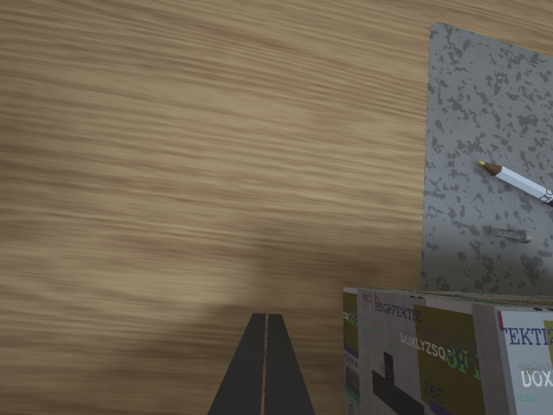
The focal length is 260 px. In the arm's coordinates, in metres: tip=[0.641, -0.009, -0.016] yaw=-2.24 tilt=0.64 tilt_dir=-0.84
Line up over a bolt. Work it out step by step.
Bolt: at (513, 235)
Where the gripper would land if it went straight down: (264, 316)
Offset right in the picture ≈ 0.142 m
Offset up in the picture ≈ 0.047 m
Picture right, in the arm's axes = (cos(yaw), sin(yaw)) = (cos(-2.24), sin(-2.24)) = (-0.620, -0.784)
Picture up, in the arm's axes = (-sin(yaw), cos(yaw)) = (0.784, -0.620)
Move = offset right × picture right + offset up × picture up = 0.142 × (-0.620, -0.784) + 0.047 × (0.784, -0.620) = (-0.051, -0.140) m
New position = tip + move = (0.641, -0.009) + (-0.051, -0.140) = (0.590, -0.149) m
Distance to move = √((-0.051)² + (-0.140)²) = 0.149 m
Lined up to begin with (within 0.02 m)? 0.149 ≥ 0.02, so no
